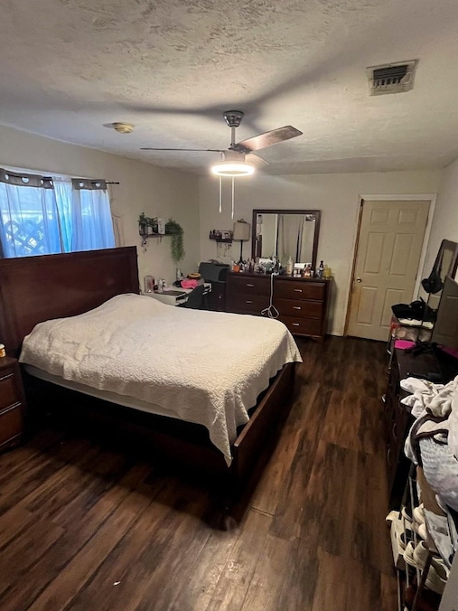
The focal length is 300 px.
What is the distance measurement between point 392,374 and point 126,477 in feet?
7.41

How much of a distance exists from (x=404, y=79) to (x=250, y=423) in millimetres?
2053

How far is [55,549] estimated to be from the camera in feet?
5.19

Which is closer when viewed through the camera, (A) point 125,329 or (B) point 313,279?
(A) point 125,329

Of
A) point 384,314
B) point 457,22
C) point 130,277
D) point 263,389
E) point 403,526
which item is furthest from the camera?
point 384,314

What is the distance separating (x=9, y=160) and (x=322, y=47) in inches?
97.2

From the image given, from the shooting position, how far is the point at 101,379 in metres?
2.13

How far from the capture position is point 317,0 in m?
0.99

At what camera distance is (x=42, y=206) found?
2.70m

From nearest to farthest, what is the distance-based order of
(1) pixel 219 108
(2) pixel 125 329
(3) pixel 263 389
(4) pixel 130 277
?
(1) pixel 219 108 < (3) pixel 263 389 < (2) pixel 125 329 < (4) pixel 130 277

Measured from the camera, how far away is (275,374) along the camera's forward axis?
2593 mm

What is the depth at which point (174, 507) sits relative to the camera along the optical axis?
183 centimetres

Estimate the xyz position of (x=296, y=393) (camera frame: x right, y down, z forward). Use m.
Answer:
(0.70, 0.92, 3.11)

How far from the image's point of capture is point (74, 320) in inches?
109

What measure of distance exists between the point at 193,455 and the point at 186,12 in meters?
2.16

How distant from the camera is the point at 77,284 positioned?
304 cm

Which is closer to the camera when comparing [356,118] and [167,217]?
[356,118]

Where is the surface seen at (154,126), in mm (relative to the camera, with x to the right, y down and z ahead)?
(-558, -1325, 2339)

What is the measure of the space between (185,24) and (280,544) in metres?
2.41

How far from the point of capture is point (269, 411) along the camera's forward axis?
2389 millimetres

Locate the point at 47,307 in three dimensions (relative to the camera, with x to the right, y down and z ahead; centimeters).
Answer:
(-164, 3, 278)

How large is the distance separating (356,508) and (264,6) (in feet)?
8.09
